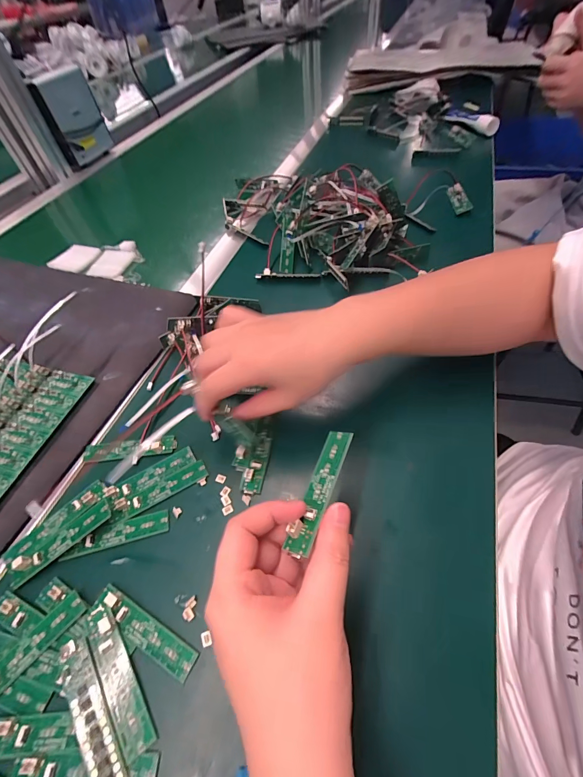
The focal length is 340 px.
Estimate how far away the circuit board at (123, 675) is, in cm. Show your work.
Edges: (96, 606), (142, 754)
Physical size ≈ 9.7 cm
Size in the image = √((142 − 96)² + (754 − 606)²) = 155 px
Distance = focal length × physical size / size in the image = 340 × 9.7 / 155 = 21.3 cm
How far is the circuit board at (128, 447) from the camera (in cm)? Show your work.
Edges: (83, 456), (177, 443)
Physical size ≈ 8.7 cm
Size in the image = √((177 − 83)² + (456 − 443)²) = 95 px
Distance = focal length × physical size / size in the image = 340 × 8.7 / 95 = 31.1 cm
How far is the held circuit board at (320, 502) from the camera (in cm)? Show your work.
Edges: (340, 431), (292, 557)
Physical size ≈ 8.3 cm
Size in the image = √((340 − 292)² + (557 − 431)²) = 135 px
Distance = focal length × physical size / size in the image = 340 × 8.3 / 135 = 20.9 cm
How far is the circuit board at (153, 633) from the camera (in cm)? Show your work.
Edges: (98, 599), (191, 671)
Physical size ≈ 7.9 cm
Size in the image = √((191 − 98)² + (671 − 599)²) = 118 px
Distance = focal length × physical size / size in the image = 340 × 7.9 / 118 = 22.8 cm
